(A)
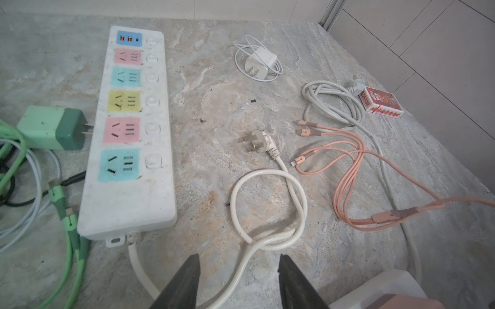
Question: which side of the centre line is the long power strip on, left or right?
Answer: left

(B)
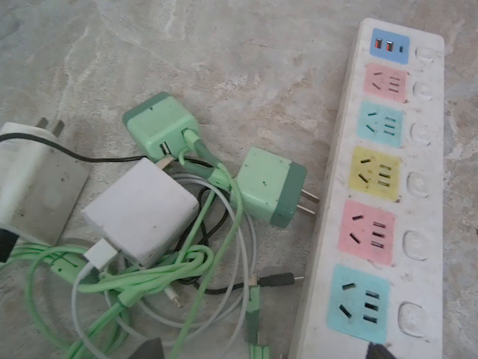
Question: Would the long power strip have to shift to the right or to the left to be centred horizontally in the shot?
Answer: left

